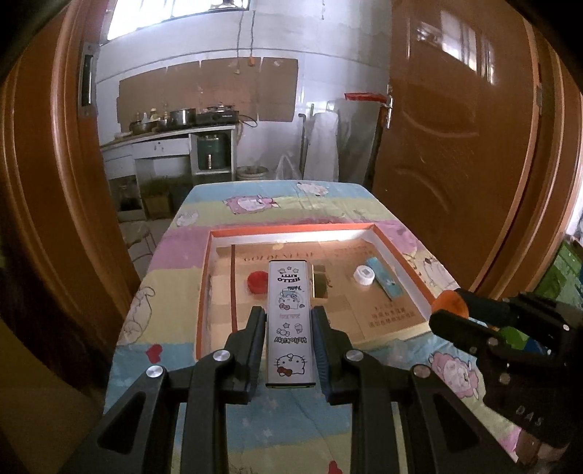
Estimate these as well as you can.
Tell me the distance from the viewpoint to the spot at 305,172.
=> roughly 1562 millimeters
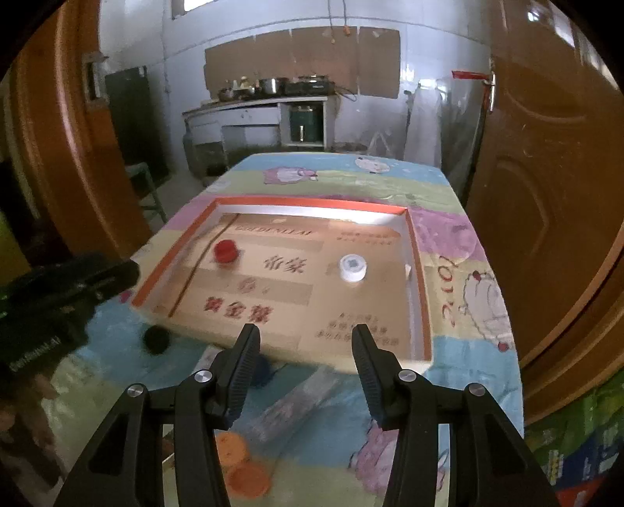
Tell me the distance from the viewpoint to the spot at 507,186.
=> roughly 557 millimeters
